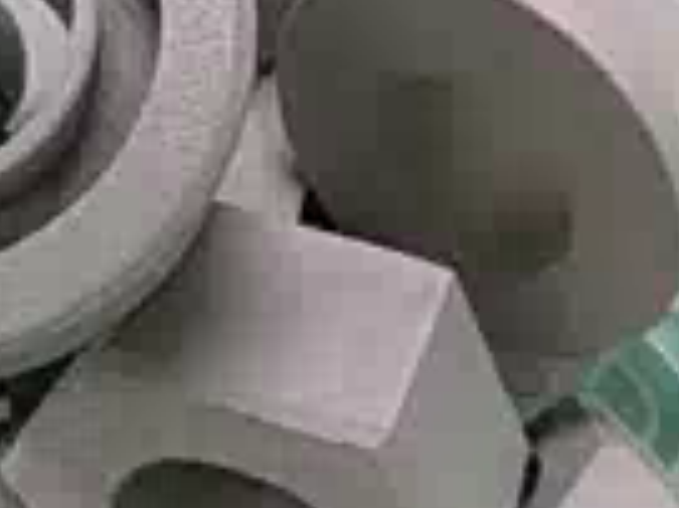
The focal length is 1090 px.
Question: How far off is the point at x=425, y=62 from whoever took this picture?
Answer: Approx. 206 millimeters

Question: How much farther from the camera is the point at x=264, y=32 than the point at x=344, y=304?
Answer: Approx. 53 millimeters

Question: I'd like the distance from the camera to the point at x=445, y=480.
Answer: Approx. 197 millimeters

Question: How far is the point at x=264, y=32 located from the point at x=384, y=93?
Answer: Approx. 42 millimeters

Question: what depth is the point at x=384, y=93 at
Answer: Approx. 220 millimeters

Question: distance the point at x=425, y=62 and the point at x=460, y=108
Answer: Approx. 16 millimeters

